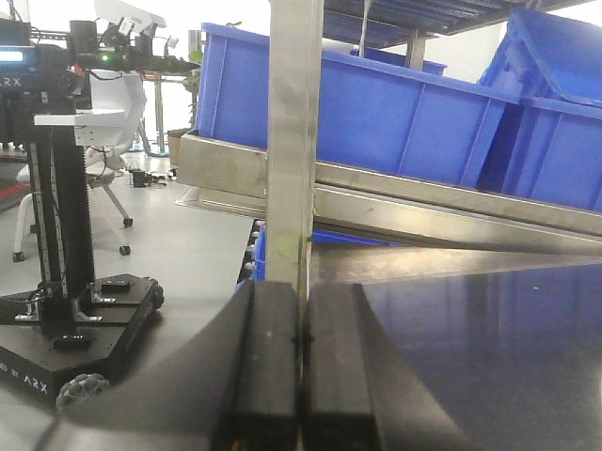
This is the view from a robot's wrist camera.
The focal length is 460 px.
- point (x=218, y=107) depth (from camera): 68.9 centimetres
- lens-to-point (x=385, y=177) distance: 66.5 centimetres
- point (x=257, y=101) distance from viewpoint: 68.4 centimetres
- point (x=81, y=365) camera range: 122.1 centimetres
- range to point (x=397, y=319): 42.5 centimetres
- point (x=335, y=393) z-depth: 7.3 centimetres
- distance camera to point (x=519, y=357): 38.3 centimetres
